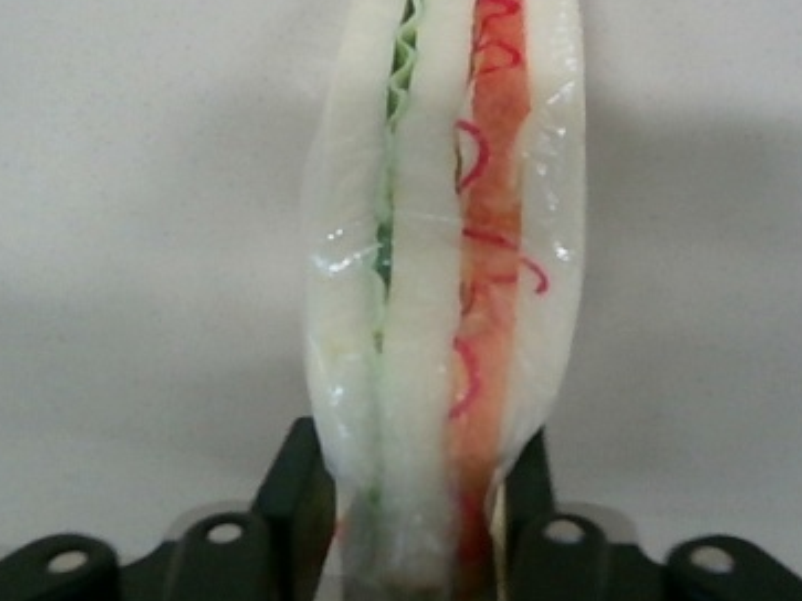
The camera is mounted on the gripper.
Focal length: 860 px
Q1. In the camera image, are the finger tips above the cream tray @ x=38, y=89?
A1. No.

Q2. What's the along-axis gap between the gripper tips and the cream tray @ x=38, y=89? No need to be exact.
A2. Around 6 cm.

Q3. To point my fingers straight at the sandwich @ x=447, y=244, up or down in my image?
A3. Up.

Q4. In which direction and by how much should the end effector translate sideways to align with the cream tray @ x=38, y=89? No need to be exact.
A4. Left: 10 cm.

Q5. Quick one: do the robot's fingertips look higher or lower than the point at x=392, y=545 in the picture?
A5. Higher.

